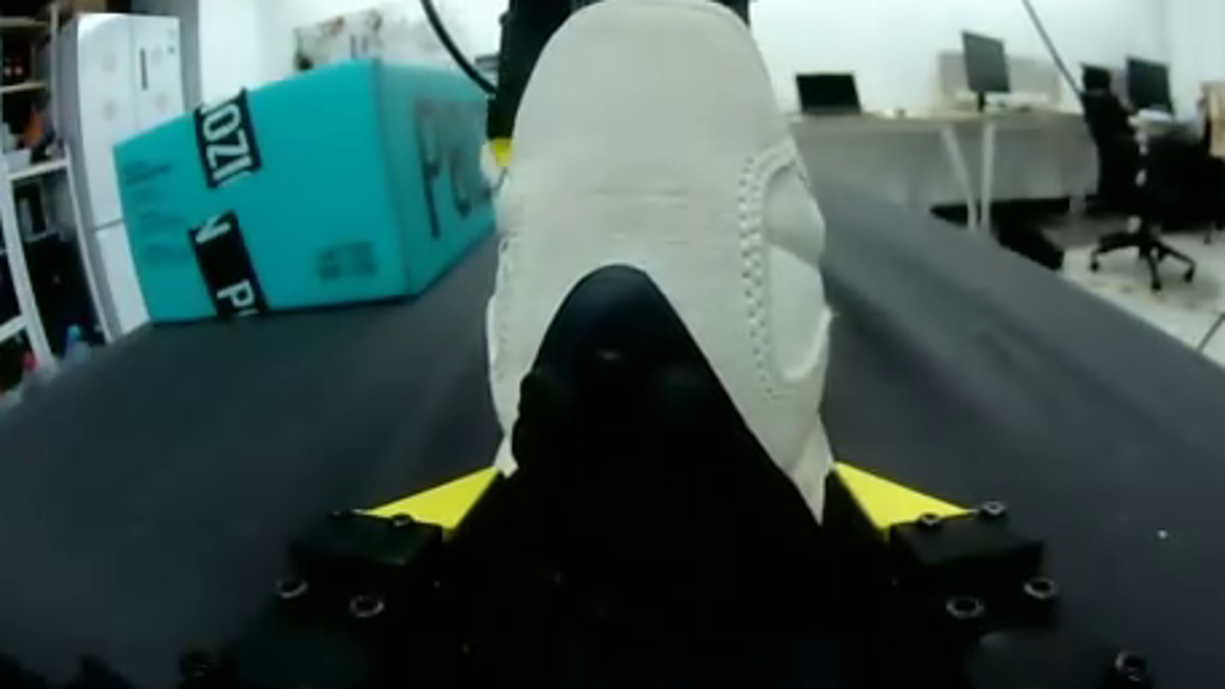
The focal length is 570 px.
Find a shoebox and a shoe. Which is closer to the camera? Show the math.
Shoebox: at (325, 186), depth ≈ 31.3 cm
Shoe: at (658, 164), depth ≈ 9.1 cm
Comparison: 9.1 < 31.3
Answer: shoe
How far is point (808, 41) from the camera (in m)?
3.00
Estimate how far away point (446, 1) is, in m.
2.80
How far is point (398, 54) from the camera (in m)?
2.85
